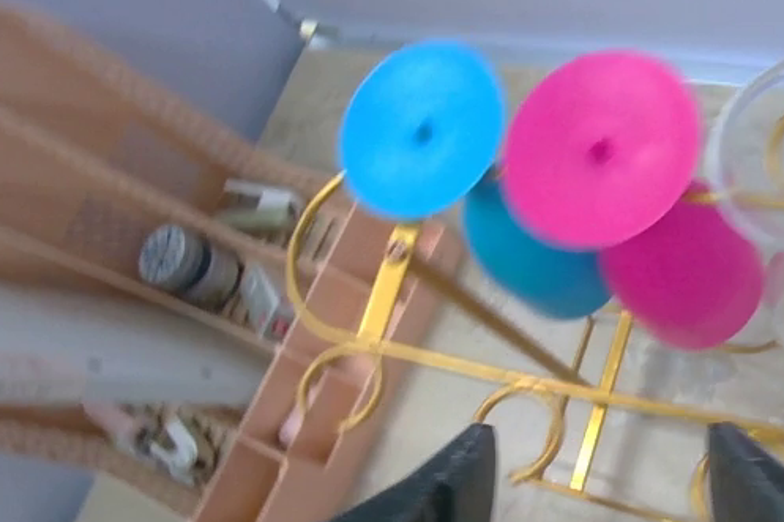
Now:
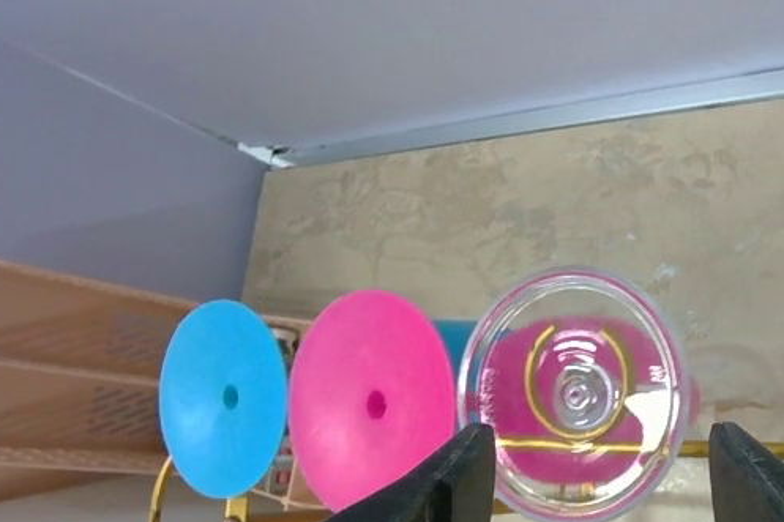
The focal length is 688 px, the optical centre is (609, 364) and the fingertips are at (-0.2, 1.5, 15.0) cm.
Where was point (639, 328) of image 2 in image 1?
out of view
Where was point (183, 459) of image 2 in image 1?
[363, 182]
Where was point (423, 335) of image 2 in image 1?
[673, 94]
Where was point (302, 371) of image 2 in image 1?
[527, 113]
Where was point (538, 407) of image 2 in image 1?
[777, 167]
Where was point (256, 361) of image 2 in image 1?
[465, 104]
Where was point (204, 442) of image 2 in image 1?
[389, 168]
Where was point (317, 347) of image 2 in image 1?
[550, 95]
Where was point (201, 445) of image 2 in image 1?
[385, 170]
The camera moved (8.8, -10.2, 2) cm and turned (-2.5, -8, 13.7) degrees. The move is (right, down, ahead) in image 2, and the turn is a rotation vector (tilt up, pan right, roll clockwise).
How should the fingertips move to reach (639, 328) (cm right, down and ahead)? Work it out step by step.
Same point in image 1: out of view, so can't triangulate
Estimated depth: about 17.6 cm
Right of the camera = (x - centre x) * depth / focal length = (639 - 609) * 17.6 / 688 = 0.8 cm
Down from the camera = (y - centre y) * depth / focal length = (328 - 364) * 17.6 / 688 = -0.9 cm
From the fingertips = (right, down, depth) - fingertips = (0.8, -0.9, 17.6) - (-0.2, 1.5, 15.0) = (1.0, -2.4, 2.6) cm
Between the fingers? no
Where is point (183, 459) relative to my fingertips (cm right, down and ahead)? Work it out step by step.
Same point in image 1: (363, 182)
Lens distortion: small
Corrected for the turn = (363, 182) rotated by (2.5, 8, -13.7) degrees = (426, 209)
Disparity in y = 209 - 459 = -250 px
Pixels from centre = 209 - 364 = -155 px
Depth = (focal length * move down - pixels from centre * move ahead) / disparity = (688 * (-10.2) - (-155) * 2) / (-250) = (-7017.6 - (-310)) / (-250) = -6707.6 / (-250) = 26.8 cm
Right of the camera: about -16.8 cm
Down from the camera: about 3.8 cm
From the fingertips = (right, down, depth) - fingertips = (-16.8, 3.8, 26.8) - (-0.2, 1.5, 15.0) = (-16.6, 2.3, 11.8) cm
Between the fingers? no
